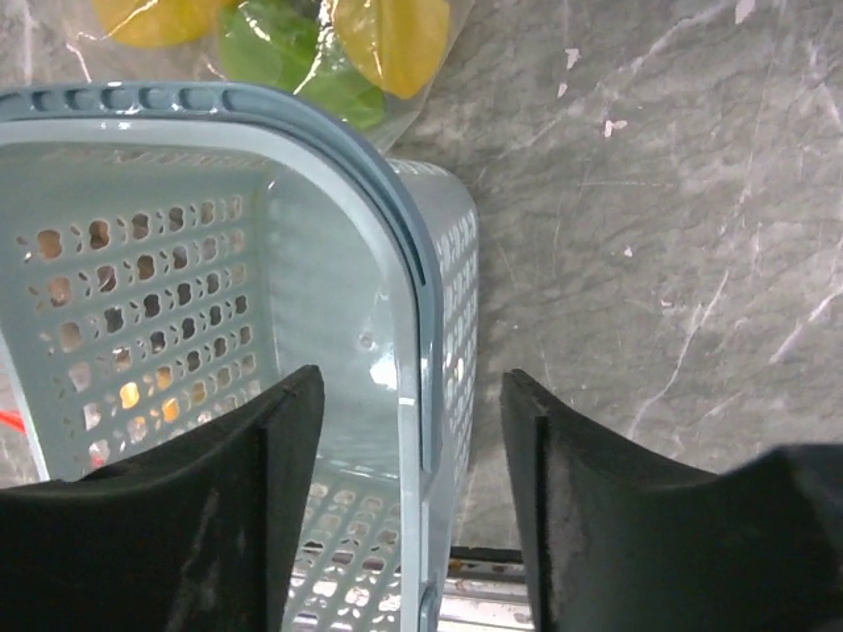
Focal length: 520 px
**From the wrist camera, does the basket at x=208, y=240 show up left or right of the gripper?**
left

**Give the along-axis distance from the fingertip plane to the basket. Measure in inches.**
6.1 inches

